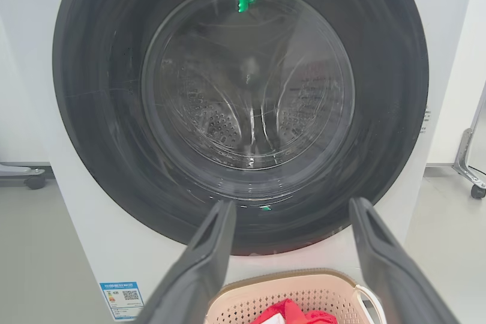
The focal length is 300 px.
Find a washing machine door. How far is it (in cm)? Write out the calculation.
Position in the image: (95, 125)
Endpoints: (57, 100), (425, 100)
Apparent size = 425 - 57 = 368 px
Physical size ≈ 38.1 cm
Depth = focal length × physical size / apparent size = 300 × 38.1 / 368 = 31.1 cm
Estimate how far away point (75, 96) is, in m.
0.28
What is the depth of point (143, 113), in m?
0.33
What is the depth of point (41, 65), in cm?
29.3
